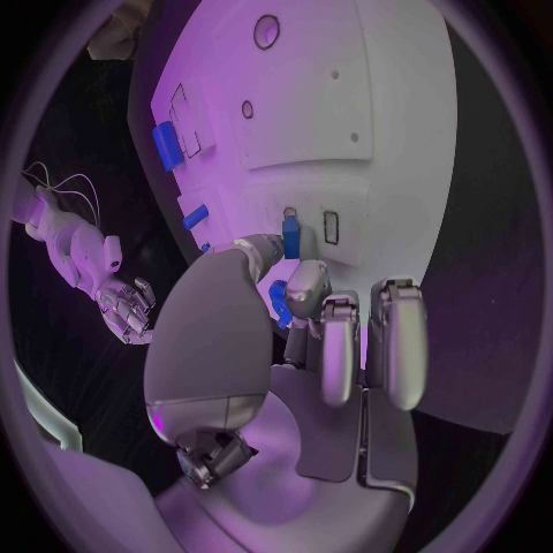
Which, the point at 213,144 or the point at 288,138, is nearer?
the point at 288,138

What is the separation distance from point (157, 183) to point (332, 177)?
47.5 centimetres

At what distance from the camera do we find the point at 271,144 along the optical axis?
0.345ft

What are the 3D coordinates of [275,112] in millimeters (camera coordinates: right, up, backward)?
(-3, 92, -88)

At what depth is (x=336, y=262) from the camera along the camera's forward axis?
13.9 centimetres

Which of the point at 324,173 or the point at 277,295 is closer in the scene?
the point at 324,173

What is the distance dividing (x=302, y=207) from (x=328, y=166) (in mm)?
34

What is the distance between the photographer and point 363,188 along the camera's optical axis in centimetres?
8.8

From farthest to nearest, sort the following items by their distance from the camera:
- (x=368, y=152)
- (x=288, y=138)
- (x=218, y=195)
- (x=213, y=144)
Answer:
(x=218, y=195)
(x=213, y=144)
(x=288, y=138)
(x=368, y=152)

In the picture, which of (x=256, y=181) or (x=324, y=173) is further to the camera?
(x=256, y=181)

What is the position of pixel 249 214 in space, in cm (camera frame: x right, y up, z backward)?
(-3.5, 5.7, -17.6)

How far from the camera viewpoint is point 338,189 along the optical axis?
3.80 inches

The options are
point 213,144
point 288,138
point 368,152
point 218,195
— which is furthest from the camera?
point 218,195

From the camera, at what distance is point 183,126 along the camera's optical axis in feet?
0.44

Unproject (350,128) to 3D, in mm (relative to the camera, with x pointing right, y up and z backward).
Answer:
(41, 68, -70)

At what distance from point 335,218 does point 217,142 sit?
14.2 centimetres

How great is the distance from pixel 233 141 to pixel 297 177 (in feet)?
0.25

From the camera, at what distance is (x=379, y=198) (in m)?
0.09

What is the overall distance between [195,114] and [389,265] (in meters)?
0.22

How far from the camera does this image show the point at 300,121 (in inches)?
3.30

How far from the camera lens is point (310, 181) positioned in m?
0.11

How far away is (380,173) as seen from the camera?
0.08 m

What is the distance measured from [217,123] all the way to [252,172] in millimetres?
62
